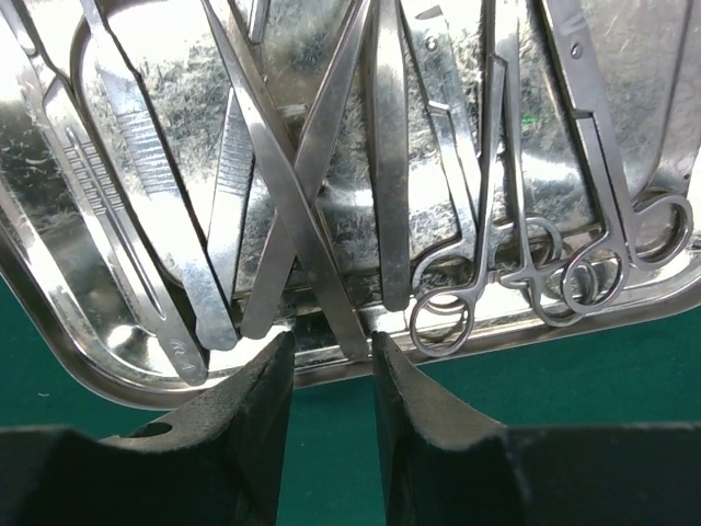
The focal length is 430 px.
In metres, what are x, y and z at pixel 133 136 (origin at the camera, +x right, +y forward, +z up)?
(-0.063, 0.119, 0.036)

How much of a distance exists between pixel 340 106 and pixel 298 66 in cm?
1.5

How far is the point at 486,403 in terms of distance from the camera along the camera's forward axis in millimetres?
182

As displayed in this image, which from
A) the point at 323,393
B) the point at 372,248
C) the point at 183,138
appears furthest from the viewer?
the point at 323,393

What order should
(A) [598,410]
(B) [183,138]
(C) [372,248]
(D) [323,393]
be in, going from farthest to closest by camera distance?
(A) [598,410], (D) [323,393], (C) [372,248], (B) [183,138]

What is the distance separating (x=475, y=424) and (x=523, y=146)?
9.2cm

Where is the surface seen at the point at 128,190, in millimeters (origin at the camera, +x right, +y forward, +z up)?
(-69, 127, 23)

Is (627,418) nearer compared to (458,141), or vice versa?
(458,141)

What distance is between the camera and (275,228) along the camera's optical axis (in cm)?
13.6

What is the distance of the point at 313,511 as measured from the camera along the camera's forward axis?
8.09 inches

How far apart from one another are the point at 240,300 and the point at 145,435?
8.2cm

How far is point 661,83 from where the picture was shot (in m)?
0.126

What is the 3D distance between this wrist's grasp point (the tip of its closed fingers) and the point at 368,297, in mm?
18

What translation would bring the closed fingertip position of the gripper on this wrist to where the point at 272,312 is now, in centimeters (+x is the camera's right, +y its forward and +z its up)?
(-2.2, 0.3, 0.8)

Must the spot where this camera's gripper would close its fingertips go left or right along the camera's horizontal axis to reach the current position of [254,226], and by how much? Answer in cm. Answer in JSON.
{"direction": "left", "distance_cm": 2.4}

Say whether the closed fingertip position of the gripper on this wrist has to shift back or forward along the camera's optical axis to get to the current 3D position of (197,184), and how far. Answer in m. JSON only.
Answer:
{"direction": "back", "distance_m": 0.021}

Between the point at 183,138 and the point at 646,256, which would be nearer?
the point at 183,138

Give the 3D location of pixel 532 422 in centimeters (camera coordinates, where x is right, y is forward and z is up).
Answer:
(7.8, 19.0, -7.0)

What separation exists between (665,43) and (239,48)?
120 millimetres

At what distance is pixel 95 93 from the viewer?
114 mm

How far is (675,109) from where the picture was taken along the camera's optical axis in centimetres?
13.0

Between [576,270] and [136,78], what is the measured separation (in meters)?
0.152

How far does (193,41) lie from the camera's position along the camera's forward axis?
0.360 ft

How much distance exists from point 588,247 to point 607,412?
0.093 meters

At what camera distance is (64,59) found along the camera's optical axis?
0.359 ft

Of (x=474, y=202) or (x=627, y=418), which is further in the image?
(x=627, y=418)

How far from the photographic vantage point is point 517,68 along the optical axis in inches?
4.70
